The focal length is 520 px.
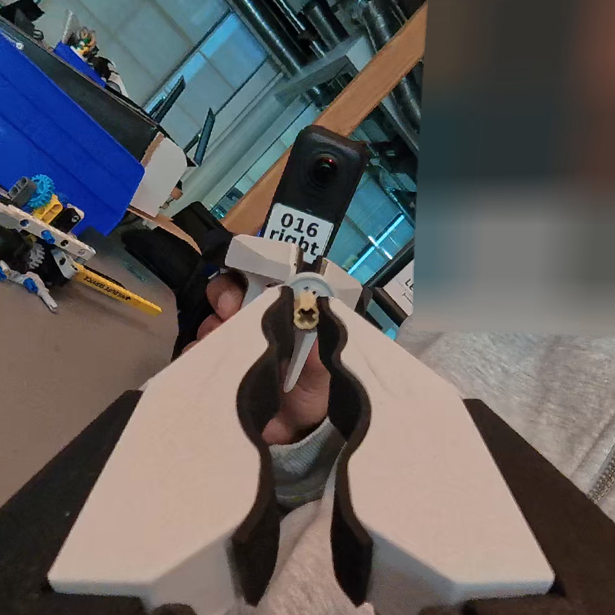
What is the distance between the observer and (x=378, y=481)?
7.6 cm

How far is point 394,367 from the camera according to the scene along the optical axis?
0.101 m

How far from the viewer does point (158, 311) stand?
0.452 metres

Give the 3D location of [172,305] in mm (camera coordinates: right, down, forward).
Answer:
(-165, 1, 629)

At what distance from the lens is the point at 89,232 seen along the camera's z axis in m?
0.626

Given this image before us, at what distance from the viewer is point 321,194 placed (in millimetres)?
322

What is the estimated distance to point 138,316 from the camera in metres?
0.480

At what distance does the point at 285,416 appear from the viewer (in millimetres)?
298

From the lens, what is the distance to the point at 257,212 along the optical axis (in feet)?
9.880

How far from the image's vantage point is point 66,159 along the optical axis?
1.595 ft
